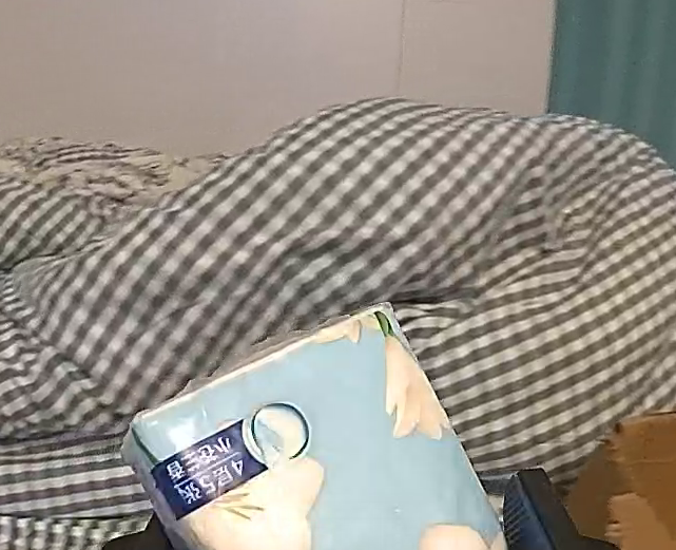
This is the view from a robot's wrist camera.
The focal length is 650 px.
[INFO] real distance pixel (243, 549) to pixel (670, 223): 25.4in
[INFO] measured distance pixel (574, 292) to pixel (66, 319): 17.2in
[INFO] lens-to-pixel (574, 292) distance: 22.2in
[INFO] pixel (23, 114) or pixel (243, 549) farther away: pixel (23, 114)
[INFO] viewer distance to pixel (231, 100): 51.4in
